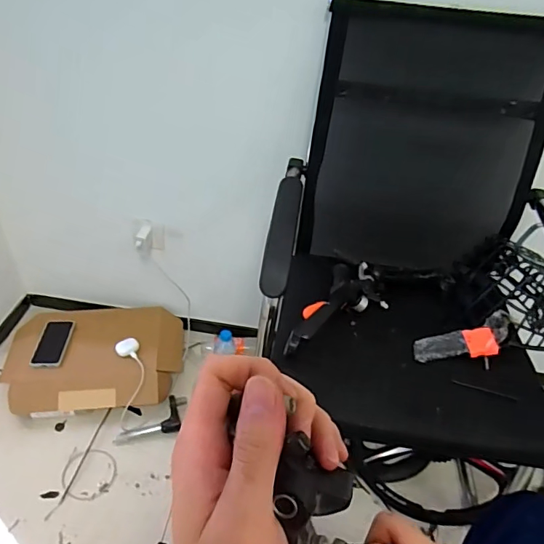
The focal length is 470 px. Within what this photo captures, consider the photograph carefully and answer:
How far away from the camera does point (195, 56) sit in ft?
3.95

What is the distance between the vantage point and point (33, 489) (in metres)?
1.04

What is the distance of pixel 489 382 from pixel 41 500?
0.96 meters

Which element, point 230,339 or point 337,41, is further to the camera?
point 230,339

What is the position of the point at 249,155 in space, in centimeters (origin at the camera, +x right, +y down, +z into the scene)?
(-5.9, -30.8, 125.0)

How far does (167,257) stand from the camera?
1.30 metres

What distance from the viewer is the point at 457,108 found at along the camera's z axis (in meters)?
0.93

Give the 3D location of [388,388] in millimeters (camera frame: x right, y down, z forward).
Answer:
(196, 196, 787)

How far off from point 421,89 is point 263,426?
2.913 ft

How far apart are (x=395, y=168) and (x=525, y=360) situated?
452 millimetres

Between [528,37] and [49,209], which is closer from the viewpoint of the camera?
[528,37]

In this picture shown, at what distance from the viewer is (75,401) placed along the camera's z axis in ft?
3.89

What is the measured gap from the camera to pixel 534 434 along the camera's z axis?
0.77 m

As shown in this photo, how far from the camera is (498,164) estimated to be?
963 millimetres

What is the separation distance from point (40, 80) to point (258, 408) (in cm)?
127.0

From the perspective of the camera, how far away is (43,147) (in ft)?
4.07

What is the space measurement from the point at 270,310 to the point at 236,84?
72.0 cm

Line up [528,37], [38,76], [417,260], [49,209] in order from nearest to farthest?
[528,37], [417,260], [38,76], [49,209]

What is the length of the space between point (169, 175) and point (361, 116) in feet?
1.88

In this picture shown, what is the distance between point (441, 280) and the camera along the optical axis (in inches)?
37.93

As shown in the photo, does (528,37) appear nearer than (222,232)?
Yes

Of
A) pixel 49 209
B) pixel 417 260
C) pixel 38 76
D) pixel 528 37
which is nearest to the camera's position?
pixel 528 37

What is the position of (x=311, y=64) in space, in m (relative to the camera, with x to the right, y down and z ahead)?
(0.095, -0.499, 1.145)
